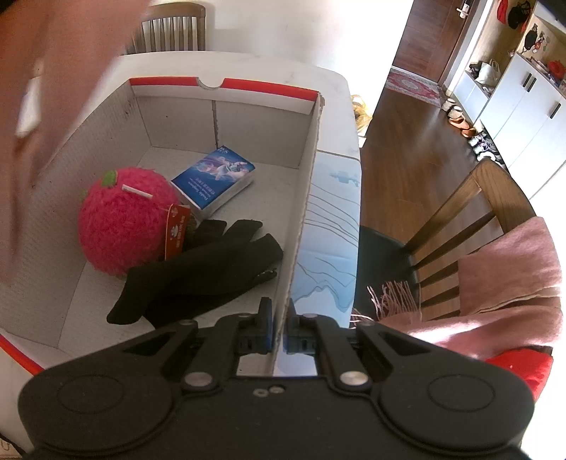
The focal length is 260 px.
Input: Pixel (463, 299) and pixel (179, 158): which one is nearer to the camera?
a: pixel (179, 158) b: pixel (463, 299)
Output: a: pixel (179, 158)
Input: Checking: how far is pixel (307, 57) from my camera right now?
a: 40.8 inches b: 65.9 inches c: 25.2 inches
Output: a: 40.8 inches
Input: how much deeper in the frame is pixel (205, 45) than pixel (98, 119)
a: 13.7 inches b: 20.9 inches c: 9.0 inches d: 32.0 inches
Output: d: 32.0 inches
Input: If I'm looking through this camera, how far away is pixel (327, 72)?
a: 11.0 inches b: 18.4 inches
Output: b: 18.4 inches
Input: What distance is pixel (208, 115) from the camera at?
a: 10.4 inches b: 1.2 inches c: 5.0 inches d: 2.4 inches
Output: a: 10.4 inches
